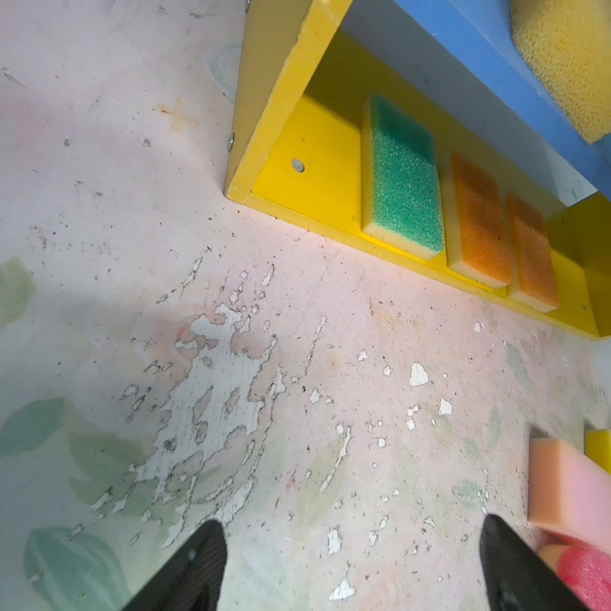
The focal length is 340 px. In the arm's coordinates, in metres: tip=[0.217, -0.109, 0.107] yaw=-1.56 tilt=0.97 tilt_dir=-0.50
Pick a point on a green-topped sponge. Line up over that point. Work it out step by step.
Green-topped sponge: at (401, 187)
Going straight down, the gripper lands at: (227, 502)
Error right in the picture ≈ 0.098 m
Error up in the picture ≈ 0.202 m
Picture right, in the arm's axes = (cos(yaw), sin(yaw)) = (cos(-1.56), sin(-1.56)) = (0.011, -1.000)
Picture up, in the arm's axes = (-sin(yaw), cos(yaw)) = (1.000, 0.011)
Move = error right × picture right + error up × picture up = 0.098 × (0.011, -1.000) + 0.202 × (1.000, 0.011) = (0.203, -0.096) m
Goal = tip + move = (0.217, -0.109) + (0.203, -0.096) = (0.420, -0.205) m
Distance to move = √(0.203² + (-0.096)²) = 0.225 m
Lined up before the move (within 0.02 m)? 0.225 ≥ 0.02, so no
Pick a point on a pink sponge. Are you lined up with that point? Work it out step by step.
Pink sponge: at (588, 569)
Going straight down, the gripper lands at: (227, 502)
Error right in the picture ≈ 0.276 m
Error up in the picture ≈ -0.061 m
Picture right, in the arm's axes = (cos(yaw), sin(yaw)) = (cos(-1.56), sin(-1.56)) = (0.011, -1.000)
Picture up, in the arm's axes = (-sin(yaw), cos(yaw)) = (1.000, 0.011)
Move = error right × picture right + error up × picture up = 0.276 × (0.011, -1.000) + (-0.061) × (1.000, 0.011) = (-0.058, -0.277) m
Goal = tip + move = (0.217, -0.109) + (-0.058, -0.277) = (0.159, -0.386) m
Distance to move = √((-0.058)² + (-0.277)²) = 0.283 m
Lined up (within 0.02 m)? 0.283 ≥ 0.02, so no
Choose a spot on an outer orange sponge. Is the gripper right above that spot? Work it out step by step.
Outer orange sponge: at (476, 245)
Going straight down, the gripper lands at: (227, 502)
Error right in the picture ≈ 0.186 m
Error up in the picture ≈ 0.185 m
Picture right, in the arm's axes = (cos(yaw), sin(yaw)) = (cos(-1.56), sin(-1.56)) = (0.011, -1.000)
Picture up, in the arm's axes = (-sin(yaw), cos(yaw)) = (1.000, 0.011)
Move = error right × picture right + error up × picture up = 0.186 × (0.011, -1.000) + 0.185 × (1.000, 0.011) = (0.187, -0.184) m
Goal = tip + move = (0.217, -0.109) + (0.187, -0.184) = (0.404, -0.293) m
Distance to move = √(0.187² + (-0.184)²) = 0.262 m
Lined up (within 0.02 m)? 0.262 ≥ 0.02, so no
